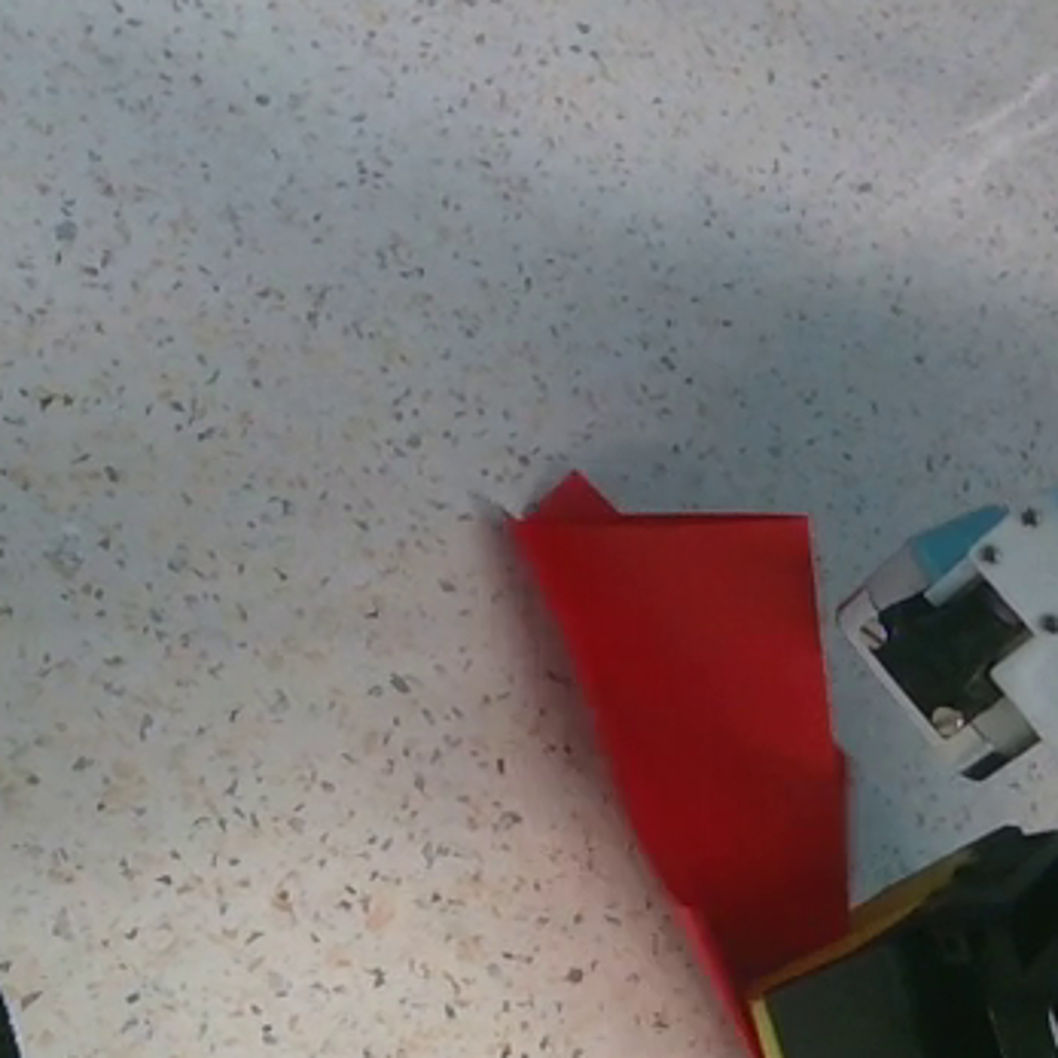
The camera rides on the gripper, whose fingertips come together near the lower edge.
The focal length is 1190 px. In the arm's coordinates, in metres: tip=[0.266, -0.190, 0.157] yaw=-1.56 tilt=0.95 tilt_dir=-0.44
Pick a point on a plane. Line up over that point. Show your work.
Plane: pixel (708, 687)
Going straight down, the gripper lands at: (135, 1033)
Offset right in the picture ≈ 0.123 m
Offset up in the picture ≈ 0.081 m
Picture right, in the arm's axes = (cos(yaw), sin(yaw)) = (cos(-1.56), sin(-1.56)) = (0.011, -1.000)
Picture up, in the arm's axes = (-sin(yaw), cos(yaw)) = (1.000, 0.011)
Move = offset right × picture right + offset up × picture up = 0.123 × (0.011, -1.000) + 0.081 × (1.000, 0.011) = (0.082, -0.122) m
Goal = tip + move = (0.266, -0.190) + (0.082, -0.122) = (0.348, -0.312) m
Length of the move = √(0.082² + (-0.122)²) = 0.147 m
Lined up to begin with (within 0.02 m)? 0.147 ≥ 0.02, so no
